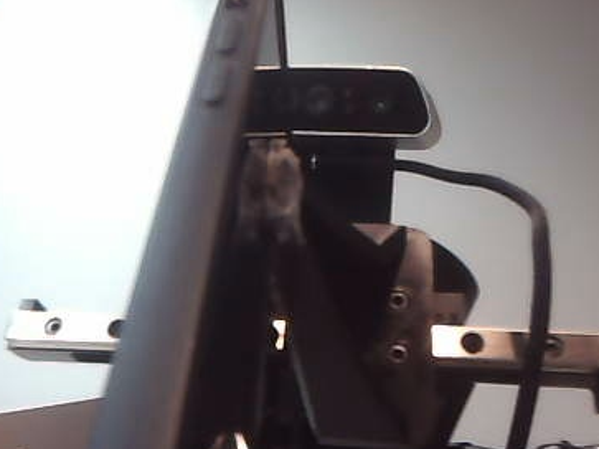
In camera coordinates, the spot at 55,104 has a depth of 255.6cm.
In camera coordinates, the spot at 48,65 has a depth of 259.2cm.
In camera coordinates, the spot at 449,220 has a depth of 218.2cm.
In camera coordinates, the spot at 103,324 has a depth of 24.1cm.
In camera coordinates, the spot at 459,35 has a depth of 229.7cm.
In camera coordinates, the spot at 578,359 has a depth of 21.4cm.
